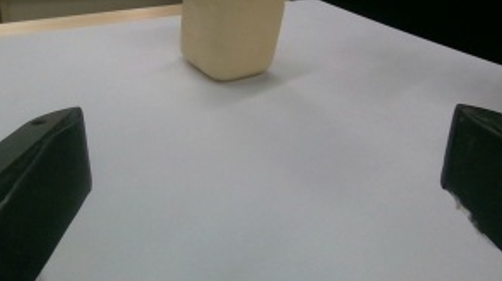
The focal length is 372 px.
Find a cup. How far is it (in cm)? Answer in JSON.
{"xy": [233, 16], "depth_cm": 33.2}
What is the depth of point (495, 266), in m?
0.219
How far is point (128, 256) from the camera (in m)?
0.192
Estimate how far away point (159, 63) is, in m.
0.392
